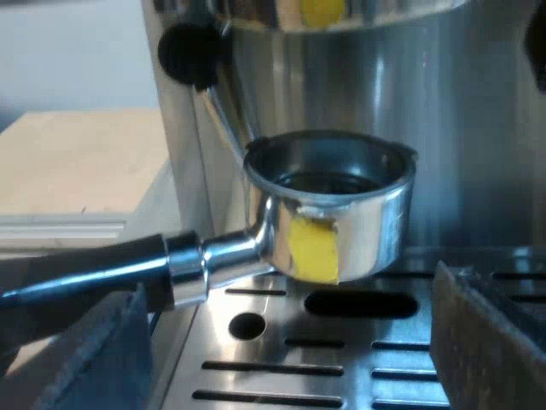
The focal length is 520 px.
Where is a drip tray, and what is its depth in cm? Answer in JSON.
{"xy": [341, 360], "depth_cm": 24.0}
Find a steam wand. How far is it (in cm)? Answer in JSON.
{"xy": [220, 120], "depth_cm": 25.5}
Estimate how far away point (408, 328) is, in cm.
25.0
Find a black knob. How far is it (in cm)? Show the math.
Location: (188, 51)
Edges: (158, 51), (218, 60)
Apparent span = √((218 - 158)² + (60 - 51)²) = 61 px
True span ≈ 2.8 cm
Distance = focal length · true span / apparent span = 520 · 2.8 / 61 = 23.9 cm
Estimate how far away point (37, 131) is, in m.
0.638
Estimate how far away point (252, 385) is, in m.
0.233
